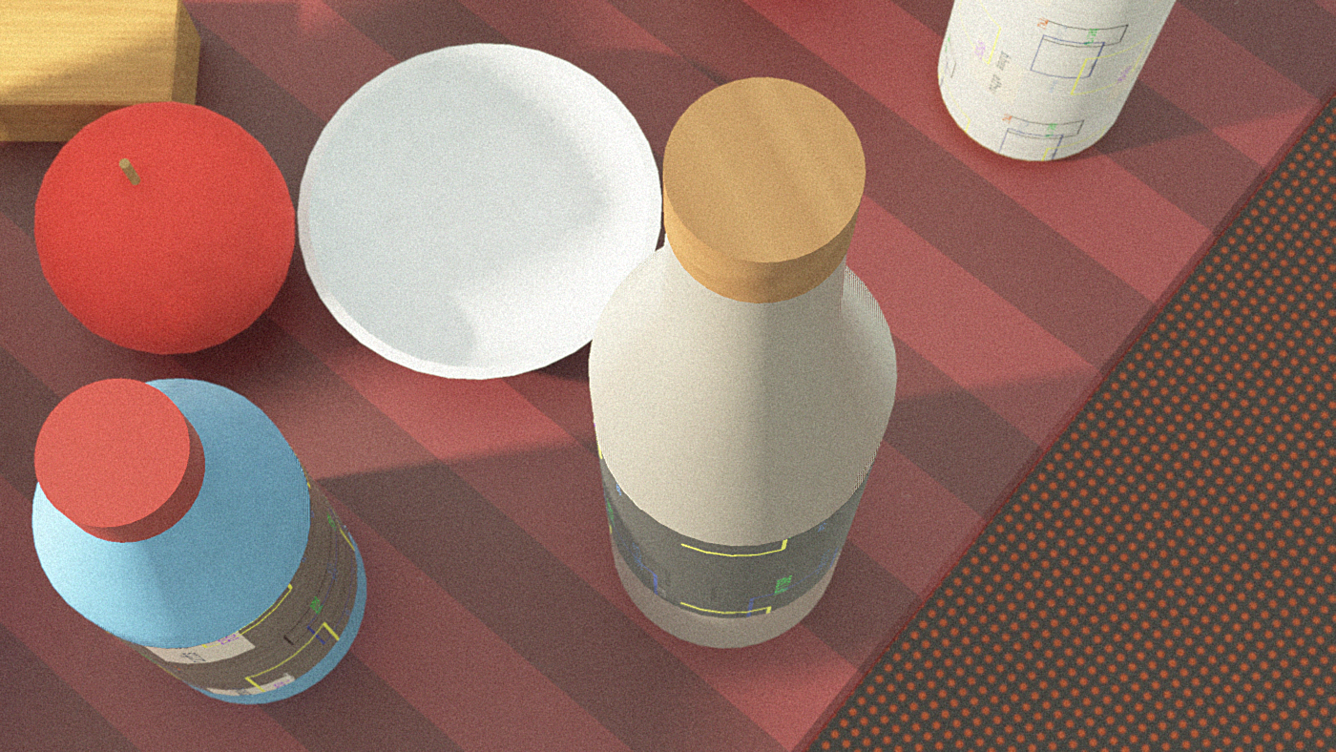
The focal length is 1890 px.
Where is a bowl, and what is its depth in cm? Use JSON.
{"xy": [477, 210], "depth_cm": 52.5}
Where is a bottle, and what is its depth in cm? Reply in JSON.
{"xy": [742, 371], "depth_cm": 32.2}
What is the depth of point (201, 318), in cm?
47.7
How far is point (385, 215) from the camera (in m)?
0.523
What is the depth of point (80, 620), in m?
0.493
